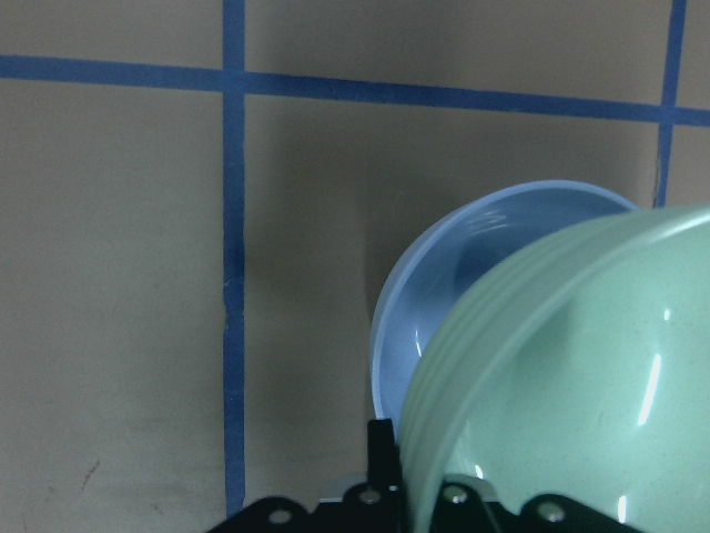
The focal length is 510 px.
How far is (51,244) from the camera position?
9.08 inches

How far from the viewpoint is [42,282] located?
0.23 meters

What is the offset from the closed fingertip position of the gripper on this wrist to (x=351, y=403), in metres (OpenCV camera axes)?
(-0.016, 0.015, 0.116)

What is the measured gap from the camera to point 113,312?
24.1 centimetres

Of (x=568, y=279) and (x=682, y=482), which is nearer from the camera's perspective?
(x=568, y=279)

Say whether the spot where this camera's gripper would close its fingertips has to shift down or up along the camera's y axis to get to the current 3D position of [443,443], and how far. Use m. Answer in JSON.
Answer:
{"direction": "up", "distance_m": 0.018}

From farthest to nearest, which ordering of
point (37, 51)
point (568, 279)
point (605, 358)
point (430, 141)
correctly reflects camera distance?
point (430, 141) > point (37, 51) > point (605, 358) > point (568, 279)

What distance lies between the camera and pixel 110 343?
0.24m

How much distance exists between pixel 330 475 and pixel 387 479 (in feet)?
0.56

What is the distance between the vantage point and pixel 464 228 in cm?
24.7

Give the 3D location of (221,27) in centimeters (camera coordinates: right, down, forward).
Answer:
(-6.2, -10.9, 23.2)

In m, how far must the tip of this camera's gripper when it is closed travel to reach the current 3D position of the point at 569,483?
0.07

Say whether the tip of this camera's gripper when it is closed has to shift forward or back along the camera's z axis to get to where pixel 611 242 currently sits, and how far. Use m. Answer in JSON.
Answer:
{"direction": "back", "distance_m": 0.039}

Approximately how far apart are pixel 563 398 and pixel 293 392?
0.459ft

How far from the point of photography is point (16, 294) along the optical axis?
0.23 meters

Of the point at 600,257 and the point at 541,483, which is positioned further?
the point at 541,483

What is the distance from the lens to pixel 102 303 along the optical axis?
0.24 meters

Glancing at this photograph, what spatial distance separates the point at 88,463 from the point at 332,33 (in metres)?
0.24

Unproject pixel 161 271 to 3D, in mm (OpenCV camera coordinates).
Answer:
(-93, 1, 243)

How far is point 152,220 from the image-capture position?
239 mm

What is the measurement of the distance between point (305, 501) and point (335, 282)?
0.12m

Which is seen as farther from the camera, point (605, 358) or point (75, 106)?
point (75, 106)

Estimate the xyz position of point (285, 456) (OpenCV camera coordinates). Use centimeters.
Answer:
(-3.8, 10.0, 27.2)

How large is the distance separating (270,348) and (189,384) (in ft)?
0.14

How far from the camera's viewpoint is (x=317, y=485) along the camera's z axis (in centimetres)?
28.0

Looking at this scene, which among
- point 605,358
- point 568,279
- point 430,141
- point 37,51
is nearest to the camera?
point 568,279
